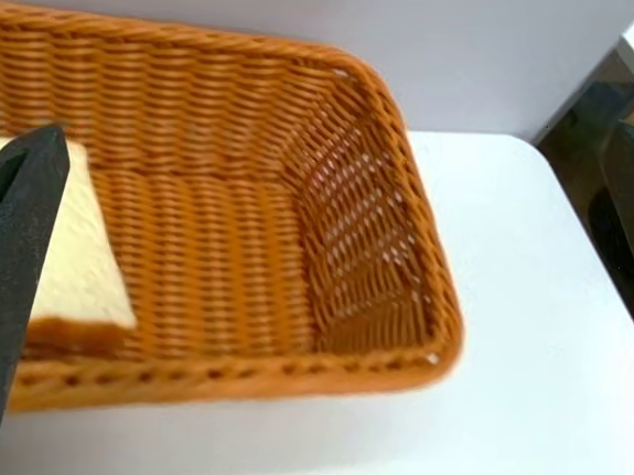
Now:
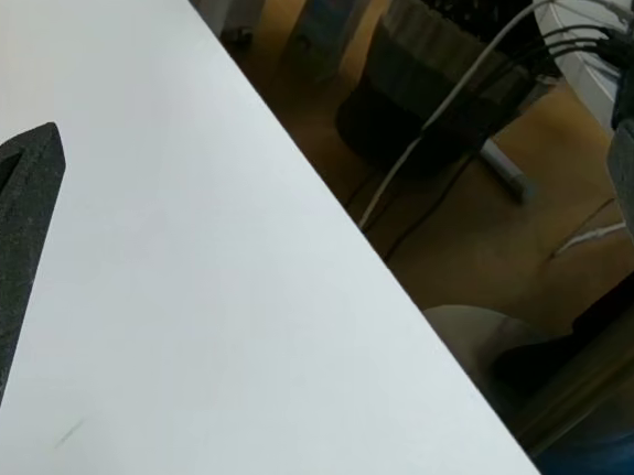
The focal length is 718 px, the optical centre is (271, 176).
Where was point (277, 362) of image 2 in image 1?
out of view
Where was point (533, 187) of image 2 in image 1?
out of view
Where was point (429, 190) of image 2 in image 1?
out of view
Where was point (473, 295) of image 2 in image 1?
out of view
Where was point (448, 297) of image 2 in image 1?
out of view
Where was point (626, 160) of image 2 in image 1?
on the gripper
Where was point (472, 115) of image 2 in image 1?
out of view
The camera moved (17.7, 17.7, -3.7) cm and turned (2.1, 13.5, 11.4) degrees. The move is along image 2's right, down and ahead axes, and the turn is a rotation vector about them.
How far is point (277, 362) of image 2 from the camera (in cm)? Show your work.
Same point in image 1: out of view, so can't triangulate
Estimated depth ≈ 34.6 cm
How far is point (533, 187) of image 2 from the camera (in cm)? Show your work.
Same point in image 1: out of view, so can't triangulate
Estimated depth ≈ 192.8 cm
